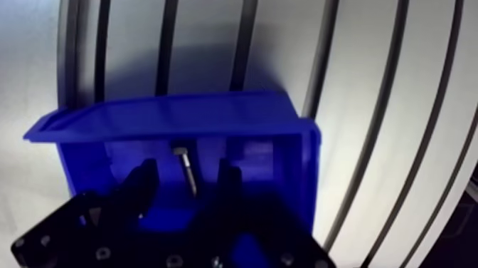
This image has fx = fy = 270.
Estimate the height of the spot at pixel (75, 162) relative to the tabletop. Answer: 27mm
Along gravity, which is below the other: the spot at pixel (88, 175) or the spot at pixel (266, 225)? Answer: The spot at pixel (88, 175)
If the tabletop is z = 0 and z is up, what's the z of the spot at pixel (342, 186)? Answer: 0mm
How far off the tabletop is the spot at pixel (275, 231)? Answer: 88mm
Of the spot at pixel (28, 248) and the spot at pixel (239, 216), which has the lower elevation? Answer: The spot at pixel (239, 216)
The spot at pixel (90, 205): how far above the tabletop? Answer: 81mm
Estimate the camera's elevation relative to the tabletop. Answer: 172mm
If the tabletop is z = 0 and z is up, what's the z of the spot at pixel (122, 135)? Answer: 74mm
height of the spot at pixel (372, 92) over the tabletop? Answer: 0mm
